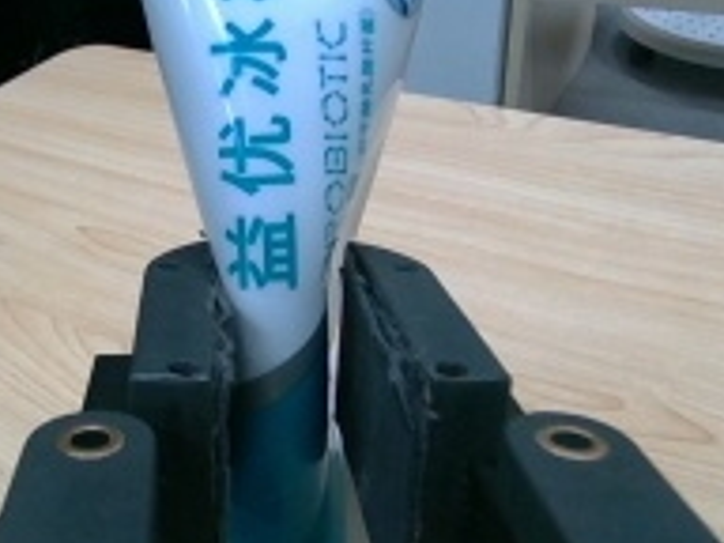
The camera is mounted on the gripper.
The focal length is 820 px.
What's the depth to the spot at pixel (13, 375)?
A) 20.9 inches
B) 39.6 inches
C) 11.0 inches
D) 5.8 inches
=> C)
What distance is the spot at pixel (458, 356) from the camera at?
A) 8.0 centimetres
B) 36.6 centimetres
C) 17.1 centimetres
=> A)
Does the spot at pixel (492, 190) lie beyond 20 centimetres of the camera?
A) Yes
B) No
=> A)
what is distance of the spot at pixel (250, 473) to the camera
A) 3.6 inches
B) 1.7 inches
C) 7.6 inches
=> A)
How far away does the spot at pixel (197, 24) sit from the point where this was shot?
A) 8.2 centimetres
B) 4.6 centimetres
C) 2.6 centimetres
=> A)
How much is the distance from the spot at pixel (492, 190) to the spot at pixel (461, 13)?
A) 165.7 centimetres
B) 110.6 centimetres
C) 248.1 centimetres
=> B)
